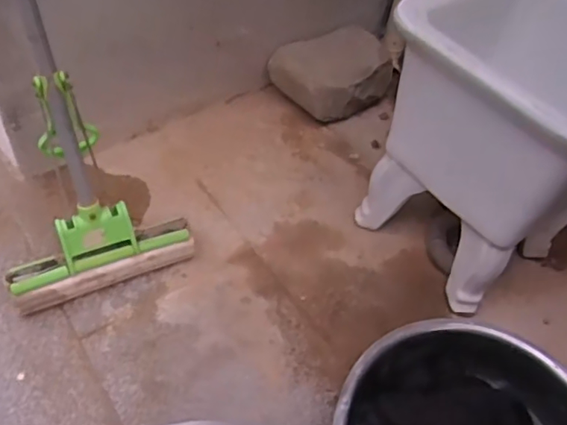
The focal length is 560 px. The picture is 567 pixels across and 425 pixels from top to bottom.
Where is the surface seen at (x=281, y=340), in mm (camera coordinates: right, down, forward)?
(-3, 189, 829)

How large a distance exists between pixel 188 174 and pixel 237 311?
29.8cm

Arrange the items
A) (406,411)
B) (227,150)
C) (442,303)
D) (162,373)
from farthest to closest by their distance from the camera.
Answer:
(227,150), (442,303), (162,373), (406,411)

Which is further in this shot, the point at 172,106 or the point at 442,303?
the point at 172,106

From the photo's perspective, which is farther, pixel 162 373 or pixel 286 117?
pixel 286 117

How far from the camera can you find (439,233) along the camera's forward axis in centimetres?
94.0

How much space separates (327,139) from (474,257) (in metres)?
0.42

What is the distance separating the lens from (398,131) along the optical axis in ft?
2.71

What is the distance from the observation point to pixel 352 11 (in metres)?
1.27

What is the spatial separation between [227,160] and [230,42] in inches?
8.63

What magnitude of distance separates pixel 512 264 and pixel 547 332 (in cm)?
12.6

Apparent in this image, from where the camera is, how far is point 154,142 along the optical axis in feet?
3.53

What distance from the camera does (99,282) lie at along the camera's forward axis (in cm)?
83.6

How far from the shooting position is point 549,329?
88.1 cm

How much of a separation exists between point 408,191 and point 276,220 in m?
0.24

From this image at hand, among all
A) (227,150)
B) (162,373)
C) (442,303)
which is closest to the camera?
(162,373)

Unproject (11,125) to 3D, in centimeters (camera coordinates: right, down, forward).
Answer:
(-43.5, -13.9, 89.6)

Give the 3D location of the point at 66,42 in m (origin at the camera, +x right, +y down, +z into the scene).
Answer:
(-0.330, -0.258, 0.852)

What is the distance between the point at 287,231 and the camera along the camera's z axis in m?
0.96

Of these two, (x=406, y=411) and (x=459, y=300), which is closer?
(x=406, y=411)

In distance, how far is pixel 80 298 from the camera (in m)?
0.84

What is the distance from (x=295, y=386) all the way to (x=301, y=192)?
0.36 meters

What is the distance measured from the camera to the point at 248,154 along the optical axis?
106.4 centimetres
